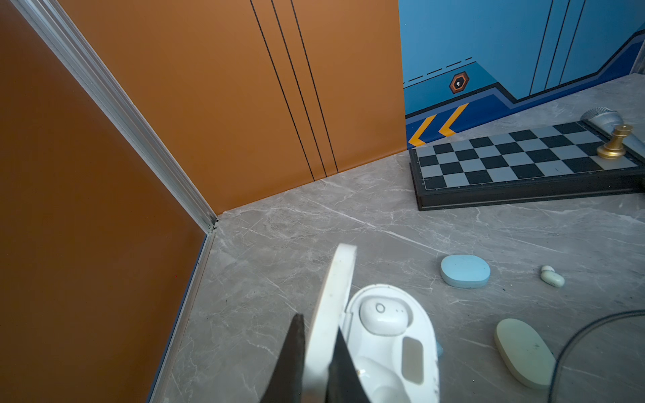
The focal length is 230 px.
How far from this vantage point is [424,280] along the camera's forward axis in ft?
1.144

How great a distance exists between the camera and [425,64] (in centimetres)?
52.2

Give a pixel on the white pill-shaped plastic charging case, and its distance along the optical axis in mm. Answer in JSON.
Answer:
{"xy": [391, 290], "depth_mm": 116}

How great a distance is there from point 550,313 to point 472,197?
18.8 centimetres

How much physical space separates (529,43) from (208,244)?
0.914 meters

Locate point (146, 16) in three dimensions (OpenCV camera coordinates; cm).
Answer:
(-31.4, -31.5, 42.2)

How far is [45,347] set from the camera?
28.9cm

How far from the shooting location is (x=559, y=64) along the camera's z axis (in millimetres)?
553

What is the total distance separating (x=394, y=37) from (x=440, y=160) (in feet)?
0.867

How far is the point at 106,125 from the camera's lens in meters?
0.468

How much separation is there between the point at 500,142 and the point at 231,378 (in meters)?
0.626

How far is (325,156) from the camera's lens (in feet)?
2.063

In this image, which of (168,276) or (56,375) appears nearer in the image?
(56,375)

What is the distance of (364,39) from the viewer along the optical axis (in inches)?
18.92

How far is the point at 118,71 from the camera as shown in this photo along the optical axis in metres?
0.466

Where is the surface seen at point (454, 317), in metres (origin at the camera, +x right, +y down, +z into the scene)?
(0.187, 0.151, 0.303)

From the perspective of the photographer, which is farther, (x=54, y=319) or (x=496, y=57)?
(x=496, y=57)

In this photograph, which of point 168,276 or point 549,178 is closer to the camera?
point 549,178
